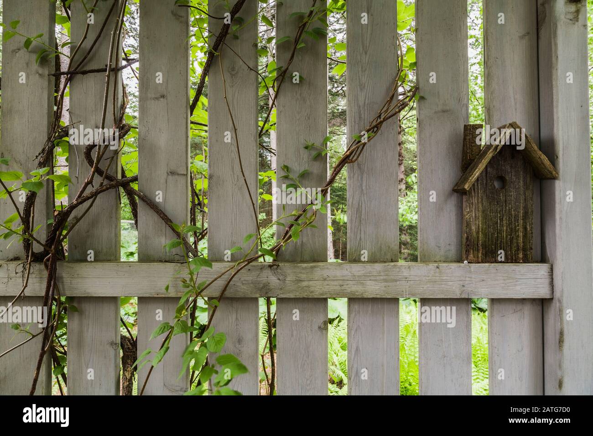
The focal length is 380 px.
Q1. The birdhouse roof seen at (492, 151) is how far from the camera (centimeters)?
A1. Close to 91.1 cm.

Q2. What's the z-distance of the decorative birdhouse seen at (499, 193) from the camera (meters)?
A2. I'd say 0.941 m.

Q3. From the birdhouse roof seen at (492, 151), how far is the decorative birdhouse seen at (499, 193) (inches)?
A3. Approximately 4.3 in.

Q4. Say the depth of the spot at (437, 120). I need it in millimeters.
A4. It's about 969 mm away.

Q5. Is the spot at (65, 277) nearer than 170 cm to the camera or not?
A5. yes

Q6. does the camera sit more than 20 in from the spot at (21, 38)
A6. yes

